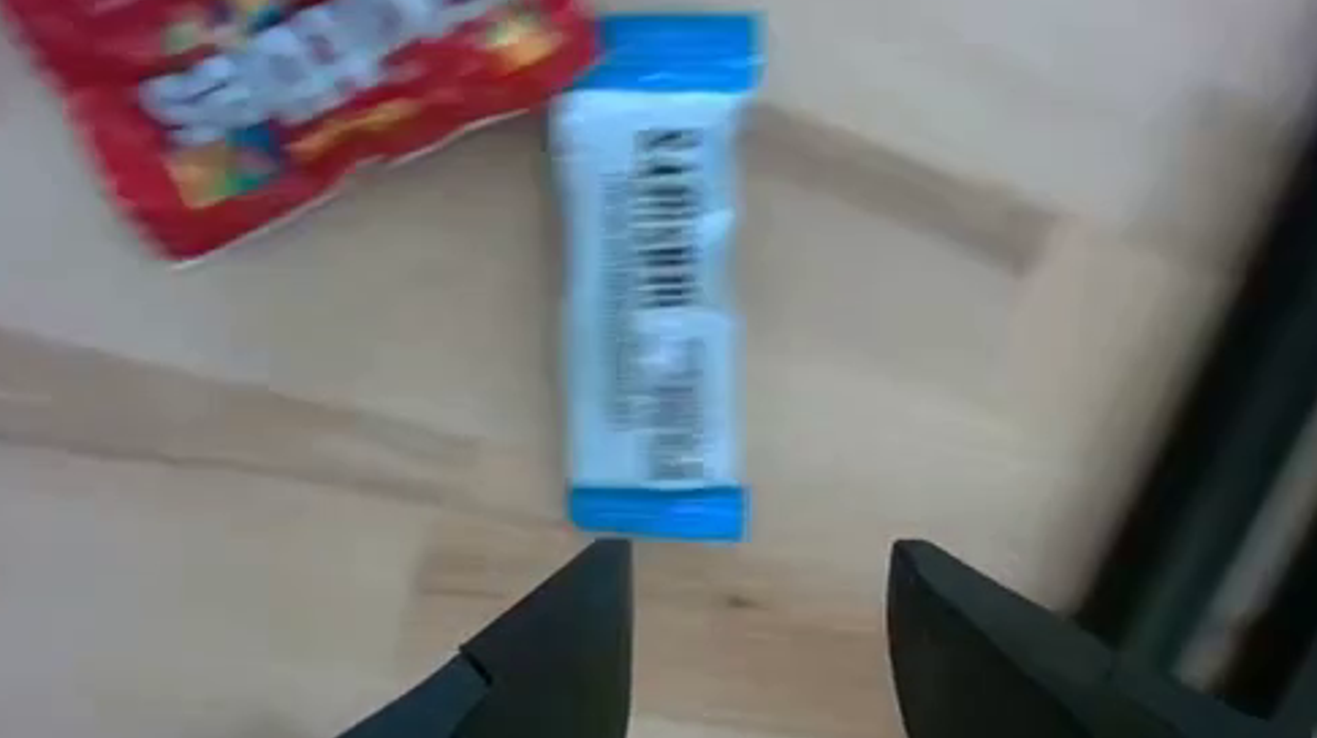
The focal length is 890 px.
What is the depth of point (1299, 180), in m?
0.18
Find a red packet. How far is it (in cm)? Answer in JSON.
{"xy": [281, 66], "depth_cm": 13.2}
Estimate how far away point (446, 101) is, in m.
0.14
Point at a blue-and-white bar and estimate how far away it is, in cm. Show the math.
Location: (647, 280)
Edges: (642, 539), (658, 13)
Size in the image = sqrt((658 - 642)**2 + (539 - 13)**2) = 526 px
Real size ~ 9.6 cm
Distance from the camera = focal length * real size / size in the image = 890 * 9.6 / 526 = 16.2 cm
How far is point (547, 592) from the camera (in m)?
0.09
